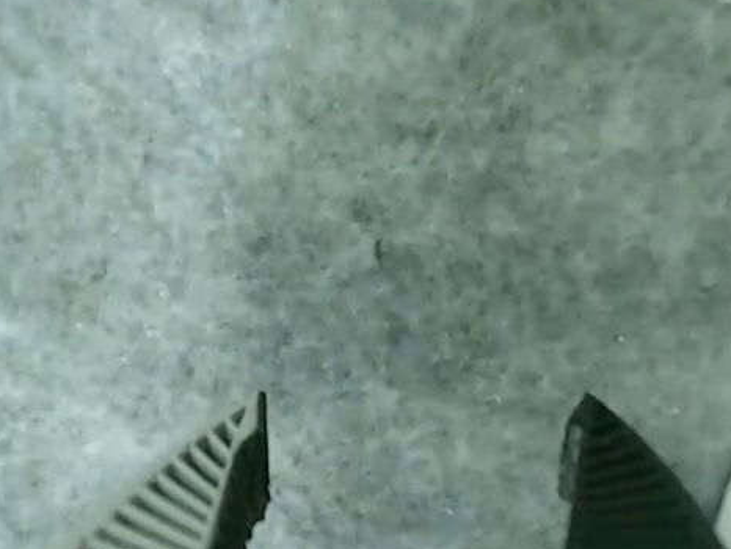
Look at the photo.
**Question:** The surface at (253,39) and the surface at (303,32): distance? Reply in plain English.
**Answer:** Between the surface at (253,39) and the surface at (303,32), the distance is 0.008 metres.

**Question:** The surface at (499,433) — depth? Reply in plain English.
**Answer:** In camera coordinates, the surface at (499,433) has a depth of 0.136 metres.

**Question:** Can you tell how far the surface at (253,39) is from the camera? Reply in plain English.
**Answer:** Judging by eye, the surface at (253,39) is 0.116 metres from the camera.

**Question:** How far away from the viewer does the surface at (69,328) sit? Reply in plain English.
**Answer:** From the lens, the surface at (69,328) is about 0.125 metres away.

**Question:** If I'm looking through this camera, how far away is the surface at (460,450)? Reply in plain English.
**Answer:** The distance from the camera to the surface at (460,450) comes out to 0.136 metres.

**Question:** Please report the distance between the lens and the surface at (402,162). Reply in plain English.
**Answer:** Measured from the camera, the surface at (402,162) is 0.122 metres away.

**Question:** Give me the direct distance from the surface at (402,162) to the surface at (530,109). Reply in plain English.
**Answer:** The estimated distance from the surface at (530,109) to the surface at (402,162) is 0.023 metres.

